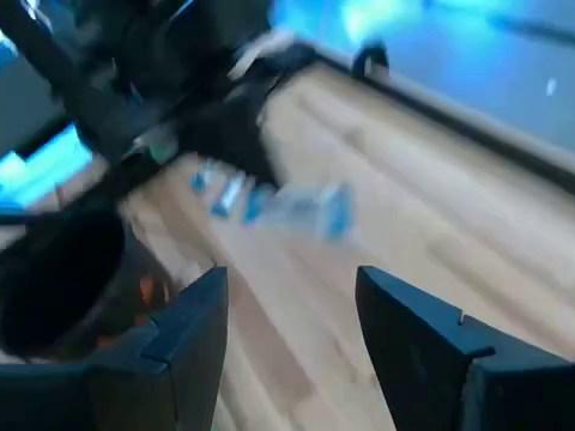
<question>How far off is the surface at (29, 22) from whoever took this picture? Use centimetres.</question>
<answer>The surface at (29, 22) sits about 42.5 centimetres away.</answer>
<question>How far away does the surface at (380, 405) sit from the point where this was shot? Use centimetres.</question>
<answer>Close to 35.1 centimetres.</answer>
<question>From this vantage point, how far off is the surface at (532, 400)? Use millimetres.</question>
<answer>49 millimetres.</answer>
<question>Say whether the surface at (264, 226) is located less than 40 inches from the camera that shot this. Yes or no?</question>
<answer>yes</answer>
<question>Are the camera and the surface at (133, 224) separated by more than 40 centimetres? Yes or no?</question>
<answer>yes</answer>
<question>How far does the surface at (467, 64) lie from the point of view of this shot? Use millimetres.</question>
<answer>1922 millimetres, roughly.</answer>
